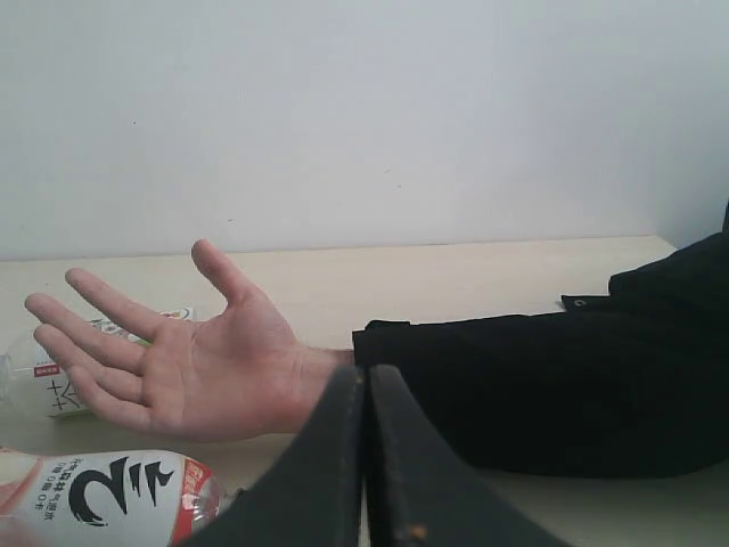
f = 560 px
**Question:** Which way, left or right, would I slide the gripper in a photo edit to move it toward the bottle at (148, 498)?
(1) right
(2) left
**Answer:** 2

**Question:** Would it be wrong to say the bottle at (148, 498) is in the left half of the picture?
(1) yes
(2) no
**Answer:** 2

